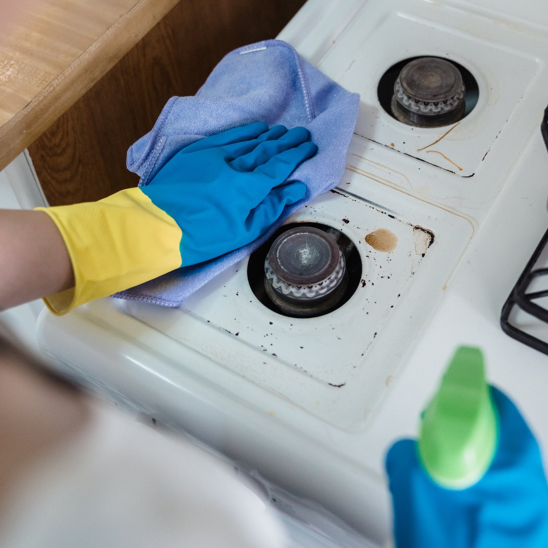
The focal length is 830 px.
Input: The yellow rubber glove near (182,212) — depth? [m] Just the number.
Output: 0.705
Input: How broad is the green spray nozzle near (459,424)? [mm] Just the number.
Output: 45
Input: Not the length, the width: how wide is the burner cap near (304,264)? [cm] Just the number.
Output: 6.7
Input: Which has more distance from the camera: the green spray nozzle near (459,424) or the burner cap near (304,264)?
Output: burner cap
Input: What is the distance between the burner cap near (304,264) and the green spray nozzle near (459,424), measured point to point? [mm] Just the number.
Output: 235
